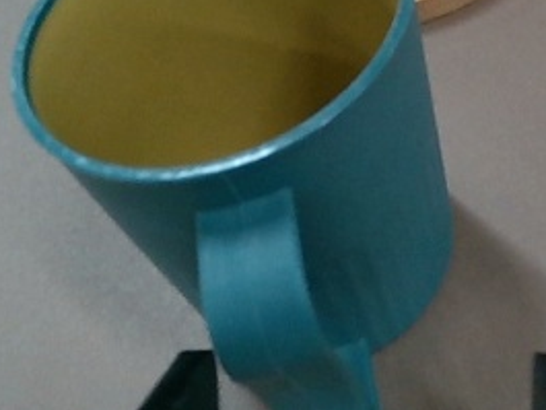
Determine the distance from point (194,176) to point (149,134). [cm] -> Just about 7.6cm.
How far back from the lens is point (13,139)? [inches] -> 11.9in, roughly.
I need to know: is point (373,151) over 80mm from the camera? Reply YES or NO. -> YES
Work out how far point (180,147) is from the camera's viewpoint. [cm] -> 22.3cm or so.
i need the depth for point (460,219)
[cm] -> 23.0cm.
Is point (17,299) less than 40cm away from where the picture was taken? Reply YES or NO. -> YES
